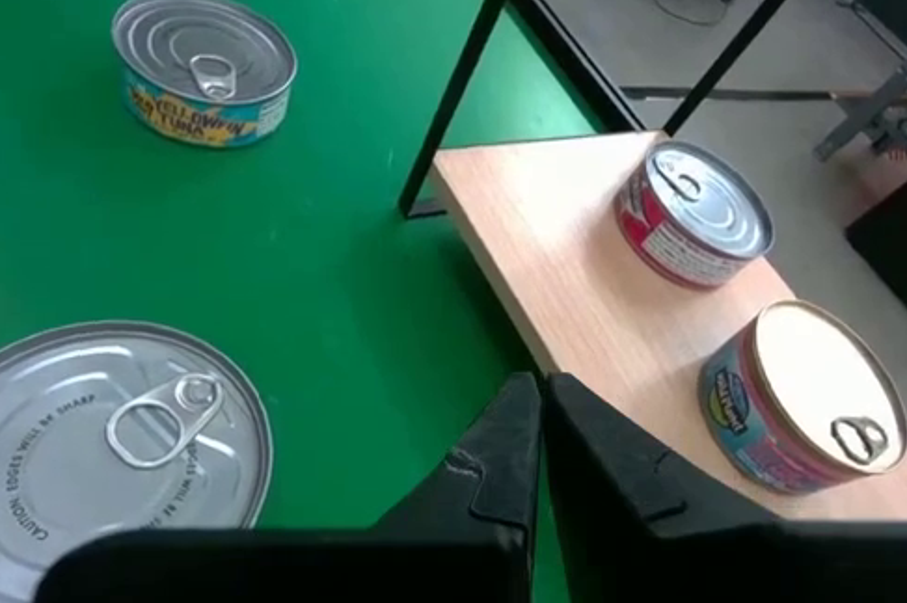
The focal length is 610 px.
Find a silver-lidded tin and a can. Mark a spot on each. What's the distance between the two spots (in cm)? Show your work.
Silver-lidded tin: at (693, 218), depth ≈ 31.9 cm
Can: at (209, 56), depth ≈ 30.3 cm
Offset across the image ≈ 26.1 cm
Depth offset = 31.9 - 30.3 = 1.6 cm
Total distance = sqrt(offset across the image^2 + depth offset^2) = sqrt(26.1^2 + 1.6^2) = 26.1 cm
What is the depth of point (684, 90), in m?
2.504
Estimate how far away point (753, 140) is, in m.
2.494
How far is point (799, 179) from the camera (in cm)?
246.8
